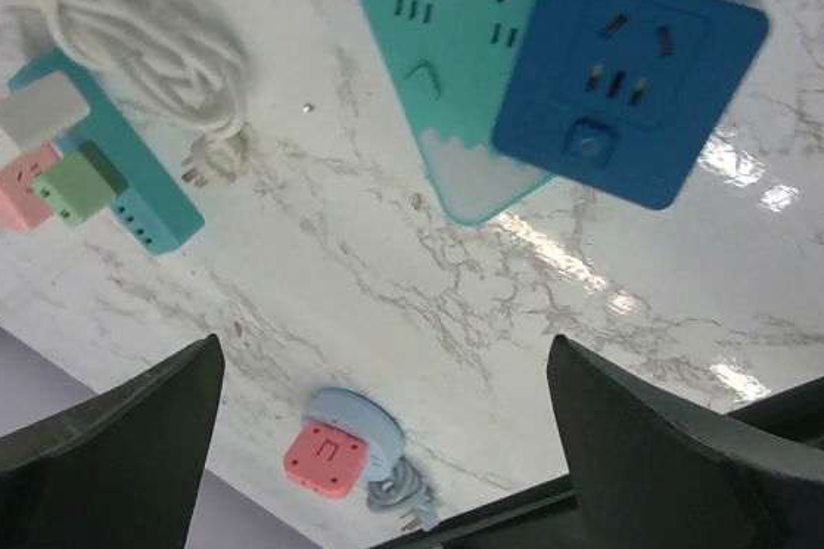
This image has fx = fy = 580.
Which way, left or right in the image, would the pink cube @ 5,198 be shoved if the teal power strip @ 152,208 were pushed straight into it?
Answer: left
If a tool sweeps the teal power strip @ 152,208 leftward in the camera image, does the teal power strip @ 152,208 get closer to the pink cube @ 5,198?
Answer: yes
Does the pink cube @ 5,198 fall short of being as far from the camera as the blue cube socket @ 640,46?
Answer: no
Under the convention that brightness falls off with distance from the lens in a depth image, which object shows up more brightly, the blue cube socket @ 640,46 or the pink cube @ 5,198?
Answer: the blue cube socket
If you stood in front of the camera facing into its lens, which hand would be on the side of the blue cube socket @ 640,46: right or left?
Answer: left
